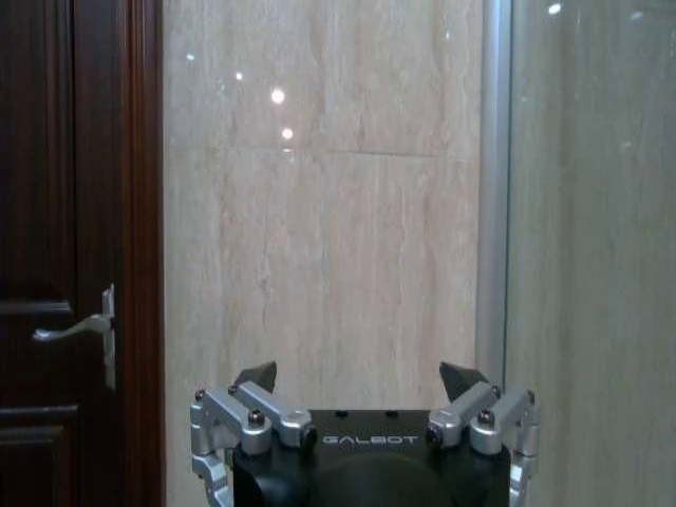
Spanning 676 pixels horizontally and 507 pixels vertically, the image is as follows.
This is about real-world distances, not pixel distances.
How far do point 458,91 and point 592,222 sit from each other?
29.9cm

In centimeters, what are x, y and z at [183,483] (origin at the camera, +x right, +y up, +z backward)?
(-25.7, -27.4, -54.6)

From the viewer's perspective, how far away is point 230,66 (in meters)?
0.537

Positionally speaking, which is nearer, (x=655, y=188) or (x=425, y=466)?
(x=425, y=466)

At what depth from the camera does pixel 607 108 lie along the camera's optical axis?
60.4 cm

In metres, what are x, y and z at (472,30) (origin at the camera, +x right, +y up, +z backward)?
(0.222, 0.290, -0.579)

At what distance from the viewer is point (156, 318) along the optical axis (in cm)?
51.5

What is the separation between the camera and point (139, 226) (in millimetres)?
512

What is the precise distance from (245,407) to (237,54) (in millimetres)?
509

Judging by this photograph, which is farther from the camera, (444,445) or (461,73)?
(461,73)

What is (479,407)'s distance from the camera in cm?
14.2

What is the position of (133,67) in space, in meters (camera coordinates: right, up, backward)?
(-0.314, 0.214, -0.510)

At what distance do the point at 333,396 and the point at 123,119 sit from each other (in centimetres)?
46.1

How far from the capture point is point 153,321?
0.515 metres

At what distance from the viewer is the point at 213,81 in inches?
21.06

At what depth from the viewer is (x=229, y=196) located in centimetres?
54.2

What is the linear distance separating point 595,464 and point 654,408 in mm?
140

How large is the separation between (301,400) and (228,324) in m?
0.151

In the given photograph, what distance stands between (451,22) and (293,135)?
30.5 cm

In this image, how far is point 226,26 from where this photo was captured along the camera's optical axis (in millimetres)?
535

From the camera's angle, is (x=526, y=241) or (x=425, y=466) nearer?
(x=425, y=466)
